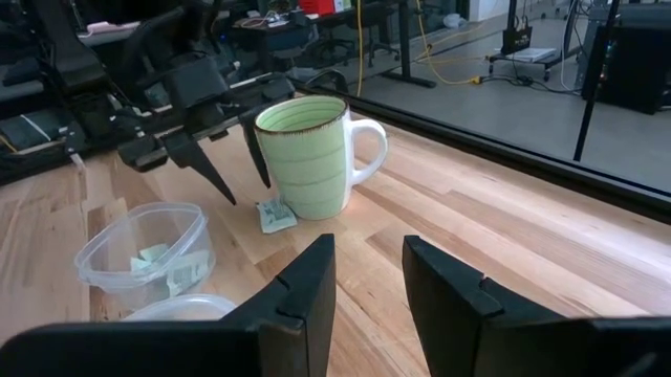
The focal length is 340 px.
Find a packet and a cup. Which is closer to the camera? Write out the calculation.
Packet: pixel (275, 214), depth: about 35.3 cm
Cup: pixel (309, 152), depth: about 28.5 cm
Comparison: 28.5 < 35.3
Answer: cup
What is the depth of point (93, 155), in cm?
58.6
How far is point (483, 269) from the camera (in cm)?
25.8
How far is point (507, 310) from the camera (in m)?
0.060
